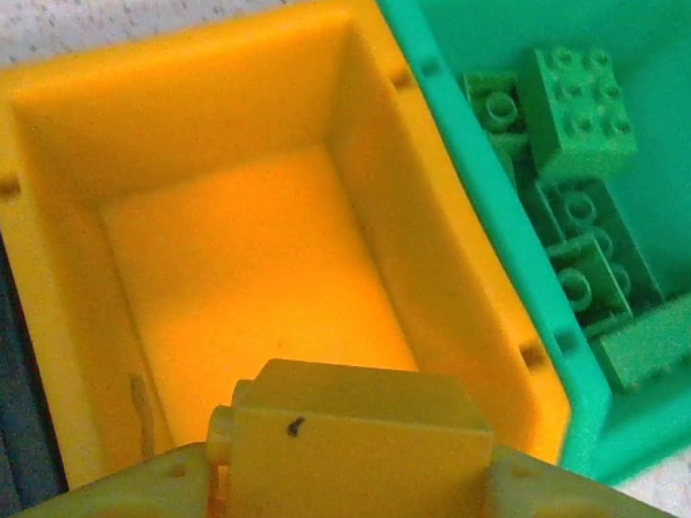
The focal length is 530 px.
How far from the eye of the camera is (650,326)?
7.72 inches

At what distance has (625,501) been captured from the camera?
0.069 metres

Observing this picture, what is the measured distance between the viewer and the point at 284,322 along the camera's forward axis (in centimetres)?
20.9

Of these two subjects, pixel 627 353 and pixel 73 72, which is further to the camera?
pixel 627 353

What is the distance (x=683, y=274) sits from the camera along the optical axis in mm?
226

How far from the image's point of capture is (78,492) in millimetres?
69

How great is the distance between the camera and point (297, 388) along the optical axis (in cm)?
8.4

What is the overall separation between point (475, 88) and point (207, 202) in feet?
0.404

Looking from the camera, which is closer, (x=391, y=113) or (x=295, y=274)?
(x=391, y=113)

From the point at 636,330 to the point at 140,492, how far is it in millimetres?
184

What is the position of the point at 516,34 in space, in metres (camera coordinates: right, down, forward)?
(0.066, -0.086, 0.208)

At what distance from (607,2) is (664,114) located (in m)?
0.049

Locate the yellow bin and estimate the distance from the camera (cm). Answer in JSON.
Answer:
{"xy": [37, 269], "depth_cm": 12.8}

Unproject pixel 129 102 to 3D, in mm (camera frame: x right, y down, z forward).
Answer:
(-65, -47, 158)

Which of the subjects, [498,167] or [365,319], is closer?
[498,167]

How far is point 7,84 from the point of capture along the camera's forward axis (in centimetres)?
14.0

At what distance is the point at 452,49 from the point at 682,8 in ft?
0.268

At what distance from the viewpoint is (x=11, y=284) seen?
128 millimetres
